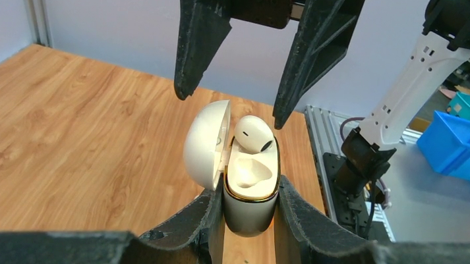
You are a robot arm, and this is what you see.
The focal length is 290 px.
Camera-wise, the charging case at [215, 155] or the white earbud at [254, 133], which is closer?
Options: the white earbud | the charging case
the charging case

